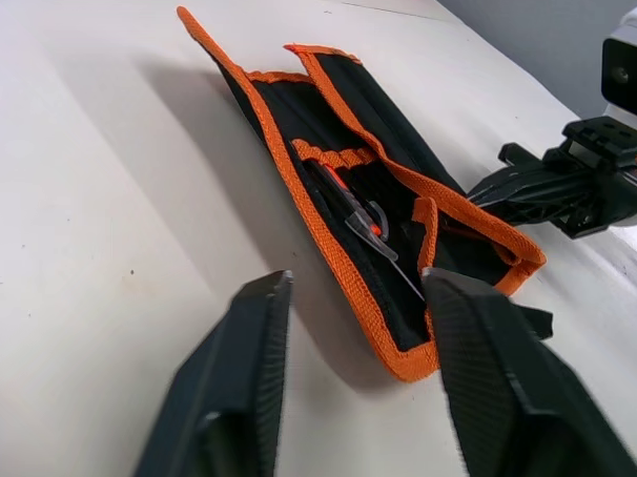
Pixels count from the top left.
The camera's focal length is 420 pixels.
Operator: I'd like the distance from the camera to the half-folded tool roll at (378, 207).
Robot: About 18.9 centimetres.
